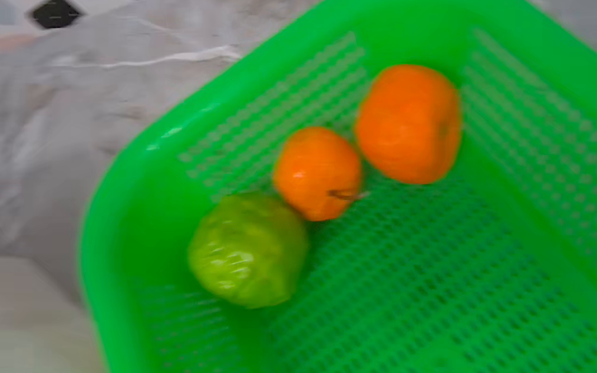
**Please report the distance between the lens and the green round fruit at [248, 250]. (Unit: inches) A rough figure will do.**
approx. 9 in

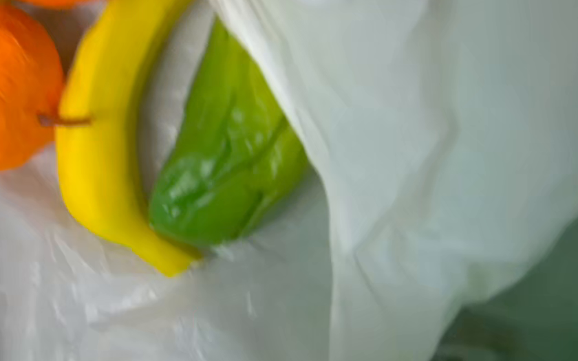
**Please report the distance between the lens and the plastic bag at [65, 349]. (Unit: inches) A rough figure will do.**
approx. 6 in

